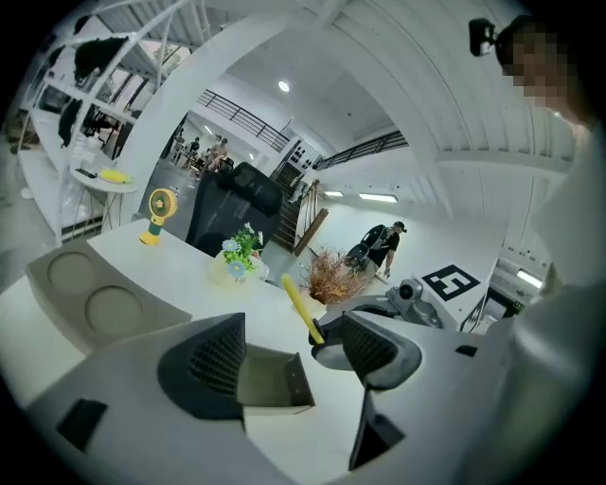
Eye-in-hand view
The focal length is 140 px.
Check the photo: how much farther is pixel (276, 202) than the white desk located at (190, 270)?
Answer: Looks like 0.48 m.
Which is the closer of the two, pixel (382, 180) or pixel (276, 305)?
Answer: The nearer one is pixel (276, 305).
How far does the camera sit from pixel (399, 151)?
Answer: 1.93 m from the camera.
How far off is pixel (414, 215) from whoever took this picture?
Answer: Around 2.60 m.
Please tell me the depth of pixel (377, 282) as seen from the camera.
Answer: It's roughly 2.41 m from the lens.
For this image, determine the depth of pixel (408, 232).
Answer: Depth: 2.57 m.
